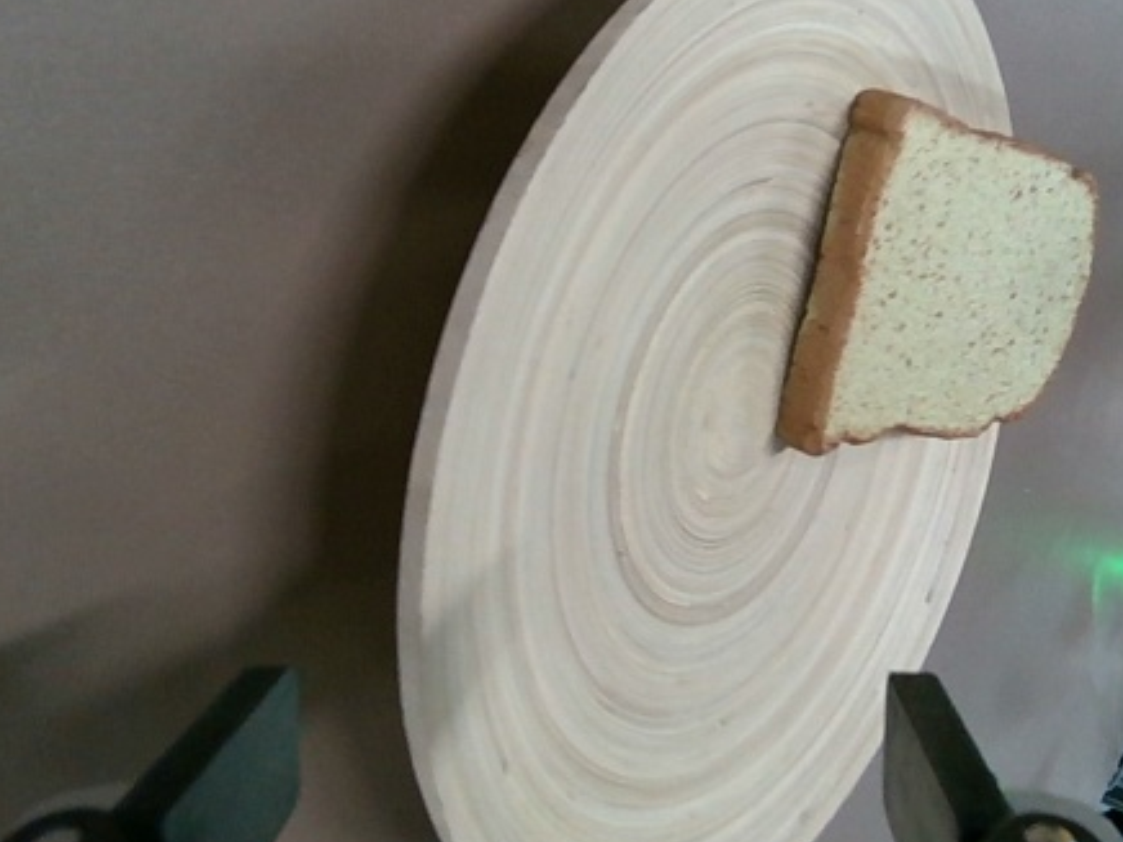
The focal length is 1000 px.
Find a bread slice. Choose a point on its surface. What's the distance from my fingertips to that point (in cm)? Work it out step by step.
Where the fingertips would meet: at (594, 692), depth ≈ 16.4 cm
Bread slice: at (962, 233), depth ≈ 33.8 cm
Ahead = object depth − fingertip depth = 33.8 − 16.4 = 17.4 cm
Right of the fingertips ≈ 11.4 cm
Down from the fingertips ≈ -9.0 cm
Straight-line distance = √(ahead² + right² + down²) = √(17.4² + 11.4² + (-9.0)²) = 22.7 cm
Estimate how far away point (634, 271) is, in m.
0.248
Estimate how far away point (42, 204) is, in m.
0.155
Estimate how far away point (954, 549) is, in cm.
41.1
